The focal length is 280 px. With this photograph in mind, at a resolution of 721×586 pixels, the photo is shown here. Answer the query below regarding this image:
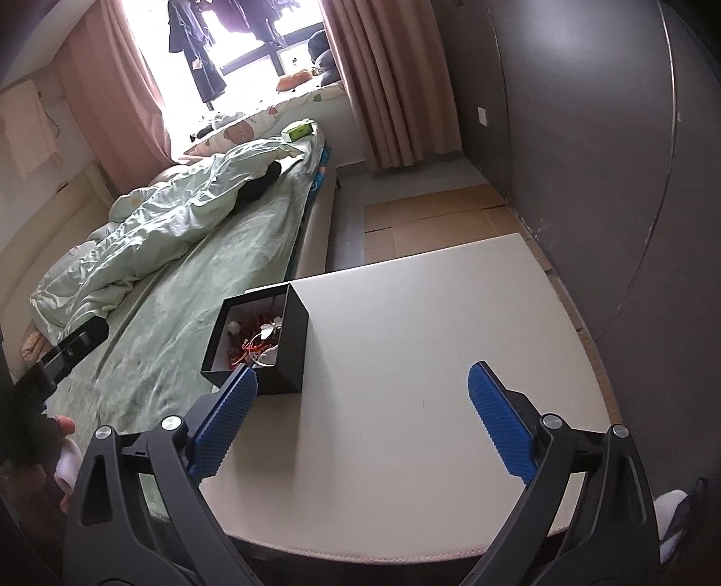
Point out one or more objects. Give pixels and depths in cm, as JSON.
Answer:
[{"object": "bare table", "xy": [428, 315], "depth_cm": 30.7}, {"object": "jewelry", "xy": [258, 338], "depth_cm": 30.6}, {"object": "box", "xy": [293, 342], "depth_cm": 30.1}]

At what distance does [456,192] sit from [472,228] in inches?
12.69

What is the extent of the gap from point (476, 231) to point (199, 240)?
3.299 feet

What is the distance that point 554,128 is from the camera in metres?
0.547

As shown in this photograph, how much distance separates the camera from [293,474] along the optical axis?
8.57 inches

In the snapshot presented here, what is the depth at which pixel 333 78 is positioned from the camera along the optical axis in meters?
1.307

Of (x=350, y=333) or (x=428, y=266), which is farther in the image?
(x=428, y=266)

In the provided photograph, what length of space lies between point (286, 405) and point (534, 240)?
3.415 feet

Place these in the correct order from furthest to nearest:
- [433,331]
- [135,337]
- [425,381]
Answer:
1. [135,337]
2. [433,331]
3. [425,381]

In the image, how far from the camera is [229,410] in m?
0.083

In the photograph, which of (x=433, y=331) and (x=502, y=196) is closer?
(x=433, y=331)

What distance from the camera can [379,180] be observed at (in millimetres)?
1600

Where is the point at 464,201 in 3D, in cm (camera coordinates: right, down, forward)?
(49.1, -41.6, 121.4)

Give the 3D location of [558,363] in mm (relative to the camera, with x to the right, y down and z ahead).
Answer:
(192, 73, 214)

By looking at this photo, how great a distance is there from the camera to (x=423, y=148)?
1.497m

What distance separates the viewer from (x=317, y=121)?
4.775 ft

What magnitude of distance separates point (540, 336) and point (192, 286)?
2.019 feet

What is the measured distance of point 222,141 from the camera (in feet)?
4.890
